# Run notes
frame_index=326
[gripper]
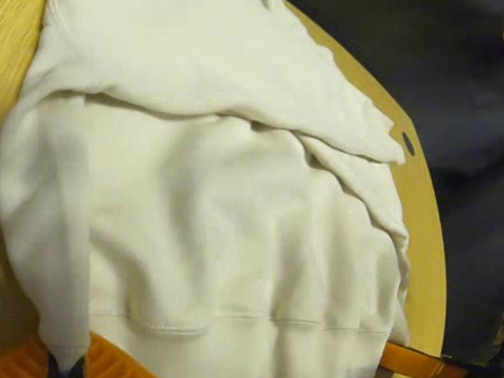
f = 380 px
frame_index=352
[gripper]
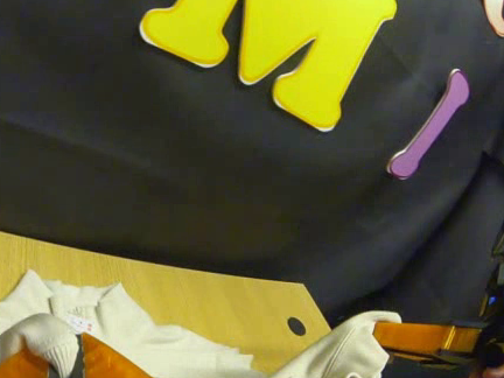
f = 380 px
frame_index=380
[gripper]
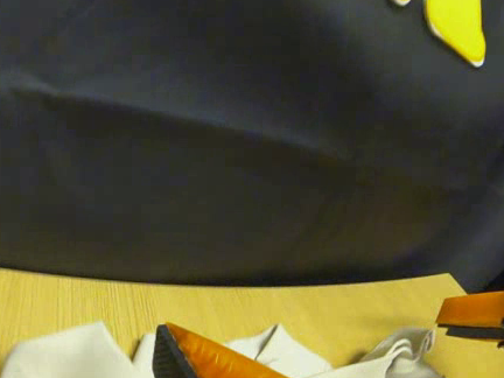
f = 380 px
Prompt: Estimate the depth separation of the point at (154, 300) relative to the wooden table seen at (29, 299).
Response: By about 71 millimetres.

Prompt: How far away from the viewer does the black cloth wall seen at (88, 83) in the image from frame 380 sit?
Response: Depth: 237 millimetres.

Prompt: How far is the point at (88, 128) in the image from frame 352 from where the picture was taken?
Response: Close to 387 millimetres.

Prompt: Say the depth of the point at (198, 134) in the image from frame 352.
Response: Depth: 466 millimetres.

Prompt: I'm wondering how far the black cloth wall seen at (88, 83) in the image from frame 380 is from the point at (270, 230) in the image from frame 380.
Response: About 251 millimetres apart.

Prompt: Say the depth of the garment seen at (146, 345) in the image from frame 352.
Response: Estimated at 439 millimetres.

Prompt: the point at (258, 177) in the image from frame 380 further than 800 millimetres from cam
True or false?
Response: False

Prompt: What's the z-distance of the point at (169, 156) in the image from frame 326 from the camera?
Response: Approximately 216 millimetres.

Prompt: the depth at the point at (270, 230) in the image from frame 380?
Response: About 402 millimetres from the camera.

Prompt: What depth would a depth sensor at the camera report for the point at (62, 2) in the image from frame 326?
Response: I'd say 203 millimetres.

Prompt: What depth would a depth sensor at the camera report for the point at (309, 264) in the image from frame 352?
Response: Roughly 824 millimetres from the viewpoint.

